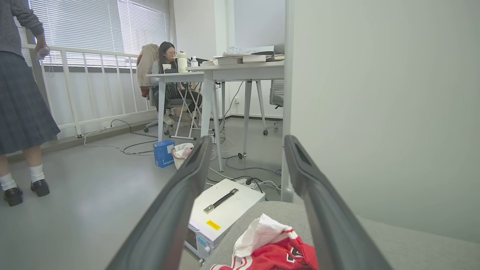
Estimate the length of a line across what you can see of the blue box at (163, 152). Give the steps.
Actual size: about 22.5 cm
Edge pixels: (163, 140), (163, 167)
Apparent size = 167 - 140 = 27 px
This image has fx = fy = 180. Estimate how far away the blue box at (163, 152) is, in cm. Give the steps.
Distance = focal length * actual size / apparent size = 180 * 22.5 / 27 = 150.0 cm
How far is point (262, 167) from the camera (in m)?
1.486
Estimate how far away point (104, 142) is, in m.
2.234
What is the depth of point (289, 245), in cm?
27.9
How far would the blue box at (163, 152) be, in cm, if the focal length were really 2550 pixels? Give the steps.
Distance = focal length * actual size / apparent size = 2550 * 22.5 / 27 = 2125.0 cm
